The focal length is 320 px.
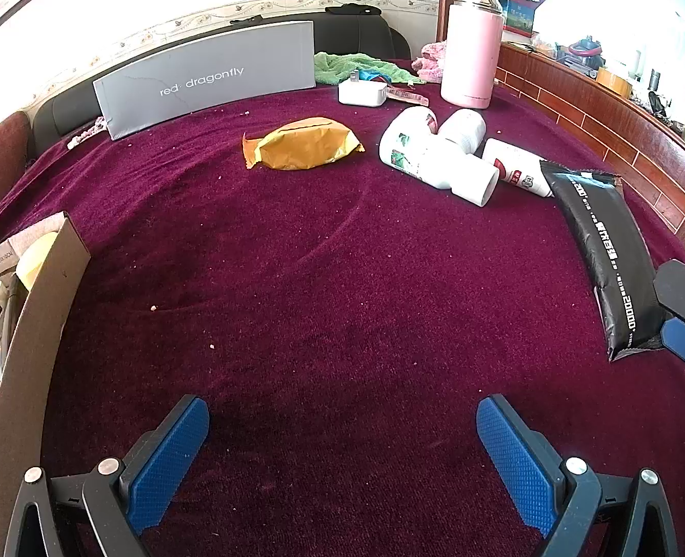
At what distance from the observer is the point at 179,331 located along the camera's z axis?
12.8cm

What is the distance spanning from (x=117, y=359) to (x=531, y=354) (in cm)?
19.0

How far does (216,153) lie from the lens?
0.777ft

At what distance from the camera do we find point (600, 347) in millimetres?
118

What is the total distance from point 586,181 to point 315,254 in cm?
17.6

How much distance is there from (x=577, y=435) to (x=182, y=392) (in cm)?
16.6

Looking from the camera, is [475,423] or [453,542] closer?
[453,542]

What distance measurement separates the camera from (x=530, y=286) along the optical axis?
0.144 meters

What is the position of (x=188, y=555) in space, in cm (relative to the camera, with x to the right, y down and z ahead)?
(-5.3, 9.3, 6.6)

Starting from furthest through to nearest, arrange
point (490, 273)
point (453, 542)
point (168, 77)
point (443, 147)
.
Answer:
point (168, 77)
point (443, 147)
point (490, 273)
point (453, 542)

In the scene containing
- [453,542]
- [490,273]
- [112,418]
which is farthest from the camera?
[490,273]

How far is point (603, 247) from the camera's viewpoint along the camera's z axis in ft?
0.421

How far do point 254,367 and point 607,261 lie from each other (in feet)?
0.606

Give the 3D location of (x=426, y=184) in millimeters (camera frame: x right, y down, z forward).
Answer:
(57, -65, 203)

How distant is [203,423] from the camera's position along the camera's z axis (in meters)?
0.097

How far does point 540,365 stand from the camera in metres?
0.115

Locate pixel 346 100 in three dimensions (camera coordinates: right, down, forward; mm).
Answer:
(5, -198, 310)

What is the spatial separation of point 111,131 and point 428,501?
481mm

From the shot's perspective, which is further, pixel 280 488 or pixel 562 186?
pixel 562 186

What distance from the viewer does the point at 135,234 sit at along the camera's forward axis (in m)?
0.175

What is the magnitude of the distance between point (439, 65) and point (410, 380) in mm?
478

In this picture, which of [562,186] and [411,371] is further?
[562,186]

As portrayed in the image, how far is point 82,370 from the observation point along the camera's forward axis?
0.366ft
